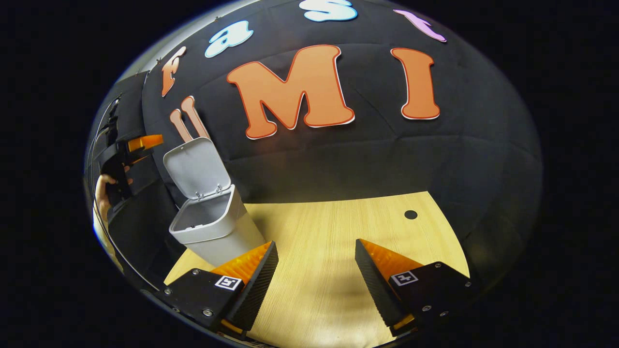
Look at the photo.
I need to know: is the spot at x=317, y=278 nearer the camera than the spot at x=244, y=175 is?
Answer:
yes
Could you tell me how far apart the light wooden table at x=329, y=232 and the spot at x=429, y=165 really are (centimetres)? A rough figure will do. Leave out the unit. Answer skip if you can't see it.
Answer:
56
